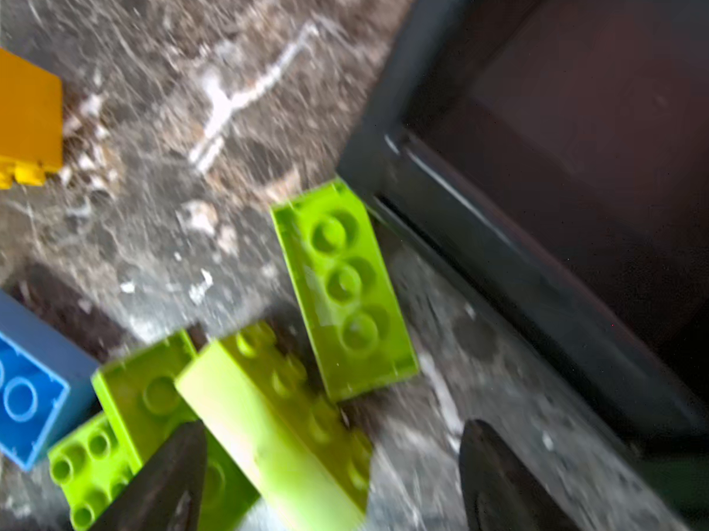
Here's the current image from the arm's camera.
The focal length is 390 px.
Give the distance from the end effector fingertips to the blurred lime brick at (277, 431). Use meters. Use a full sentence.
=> The distance separating the blurred lime brick at (277, 431) from the fingertips is 0.027 m.
